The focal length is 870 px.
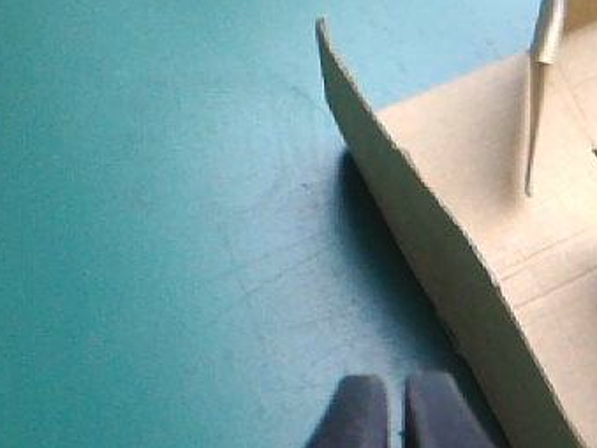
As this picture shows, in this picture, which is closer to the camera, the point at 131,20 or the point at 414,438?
the point at 414,438

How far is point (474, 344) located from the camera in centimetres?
32.8

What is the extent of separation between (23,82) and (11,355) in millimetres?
128

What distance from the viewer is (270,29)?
421 millimetres

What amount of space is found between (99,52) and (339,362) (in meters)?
0.19

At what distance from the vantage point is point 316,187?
1.269 feet

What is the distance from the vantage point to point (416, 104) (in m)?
0.40

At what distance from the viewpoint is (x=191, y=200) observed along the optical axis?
38.8 cm

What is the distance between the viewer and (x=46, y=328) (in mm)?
368

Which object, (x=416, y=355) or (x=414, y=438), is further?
(x=416, y=355)

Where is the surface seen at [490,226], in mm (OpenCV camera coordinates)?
(82, 1, 365)

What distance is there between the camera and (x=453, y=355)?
353 mm

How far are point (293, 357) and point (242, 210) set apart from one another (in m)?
0.07

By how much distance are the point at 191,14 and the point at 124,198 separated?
0.10 meters

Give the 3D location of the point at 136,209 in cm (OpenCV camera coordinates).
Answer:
(-6.9, -0.7, 38.7)

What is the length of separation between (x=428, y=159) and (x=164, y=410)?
0.15m

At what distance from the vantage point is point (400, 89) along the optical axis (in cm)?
40.4

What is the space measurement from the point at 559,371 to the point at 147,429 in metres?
0.16

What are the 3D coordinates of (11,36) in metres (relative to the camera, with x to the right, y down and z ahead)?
(-0.133, -0.088, 0.426)

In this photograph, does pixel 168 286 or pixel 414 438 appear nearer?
pixel 414 438

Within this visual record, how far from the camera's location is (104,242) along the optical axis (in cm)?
38.2
